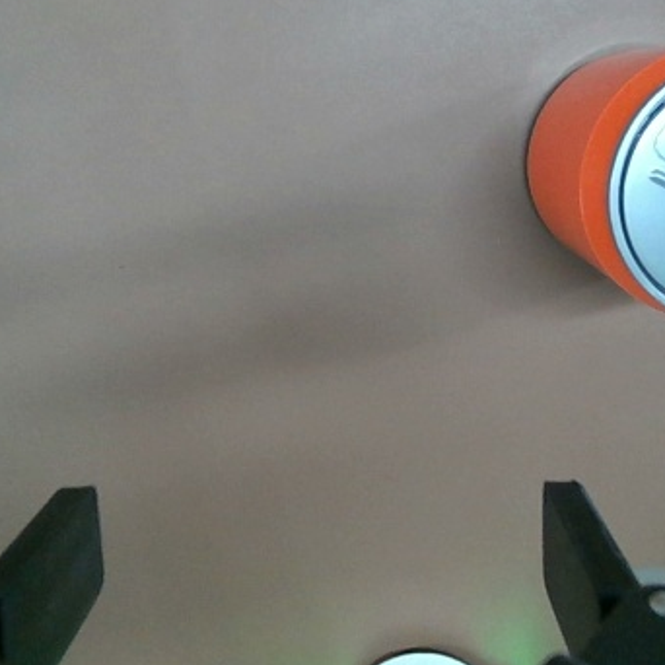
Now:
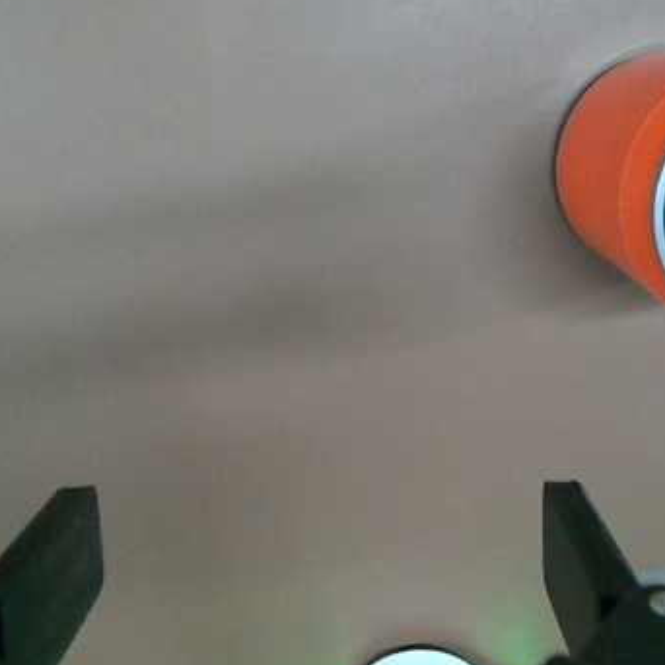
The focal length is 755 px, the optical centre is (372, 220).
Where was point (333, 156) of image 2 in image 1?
[310, 166]
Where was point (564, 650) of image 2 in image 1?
on the gripper
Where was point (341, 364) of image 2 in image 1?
[328, 370]
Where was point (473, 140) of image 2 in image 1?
[446, 146]
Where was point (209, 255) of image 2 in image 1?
[194, 268]
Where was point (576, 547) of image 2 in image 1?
on the gripper
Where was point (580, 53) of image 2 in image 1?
[546, 56]
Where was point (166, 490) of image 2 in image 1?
[162, 502]
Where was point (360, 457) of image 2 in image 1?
[351, 462]
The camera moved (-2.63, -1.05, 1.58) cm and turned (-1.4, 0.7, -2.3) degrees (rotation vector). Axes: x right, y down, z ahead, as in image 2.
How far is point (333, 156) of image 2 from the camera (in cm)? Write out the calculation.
Match in image 1: (310, 166)
Lens distortion: small
With the camera's turn undone = (310, 166) rotated by (1.4, -0.7, 2.3) degrees = (303, 145)
Parallax in x = 303 − 333 = -30 px
Pixels from centre = 303 − 372 = -69 px
Depth = (focal length × move right − pixels from centre × move ahead) ÷ parallax = (755 × (-2.63) − (-69) × 1.58) ÷ (-30) = (-1985.65 − (-109.02)) ÷ (-30) = -1876.63 ÷ (-30) = 62.6 cm
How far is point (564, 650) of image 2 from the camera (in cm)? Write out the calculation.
Match in image 1: it moves with the camera, so can't triangulate
Depth ≈ 72.4 cm
